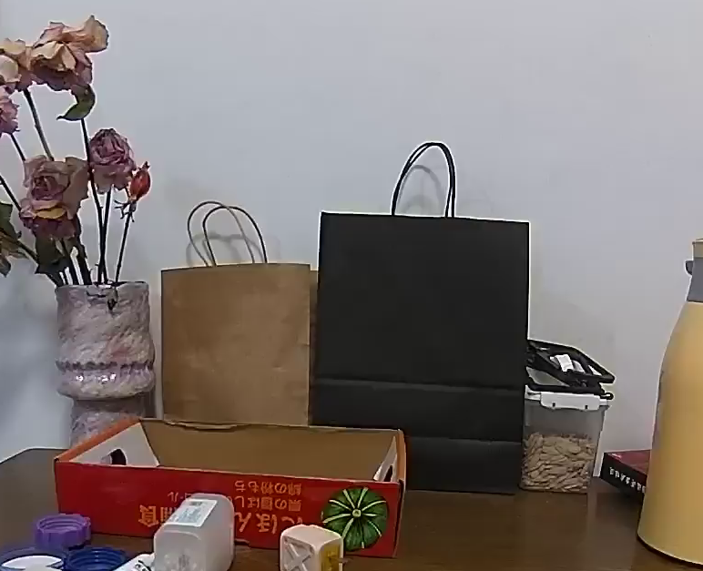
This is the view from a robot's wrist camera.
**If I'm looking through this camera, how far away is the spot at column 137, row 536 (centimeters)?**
Looks like 57.2 cm.

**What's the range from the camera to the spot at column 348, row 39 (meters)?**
Its depth is about 0.916 m.

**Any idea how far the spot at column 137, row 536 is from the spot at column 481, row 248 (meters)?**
Looks like 0.501 m.

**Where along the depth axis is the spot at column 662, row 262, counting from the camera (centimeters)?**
Roughly 89.5 cm.

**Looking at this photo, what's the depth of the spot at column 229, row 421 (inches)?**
The depth is 33.0 in.

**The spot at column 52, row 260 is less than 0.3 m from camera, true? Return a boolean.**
false

